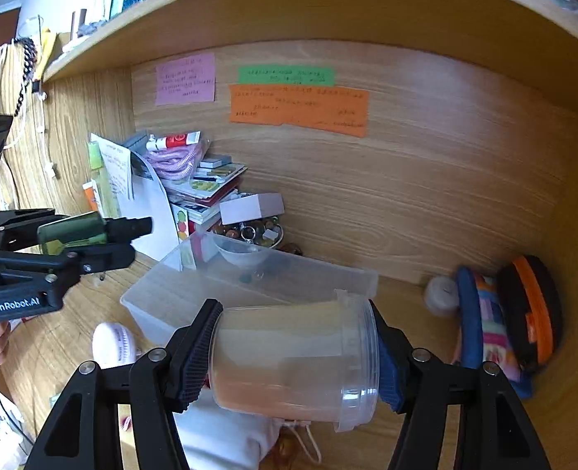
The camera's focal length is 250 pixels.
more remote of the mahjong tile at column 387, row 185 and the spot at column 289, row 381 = can't see any mahjong tile
the bin at column 158, row 301 observed depth (inches) = 11.4
straight-line distance the colourful pouch at column 493, row 321 to the spot at column 344, row 287 (inches) = 8.0
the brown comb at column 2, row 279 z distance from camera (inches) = not found
nearer of the spot at column 393, row 285 and the spot at column 94, row 233 = spot at column 94, row 233
can see the green bottle = yes
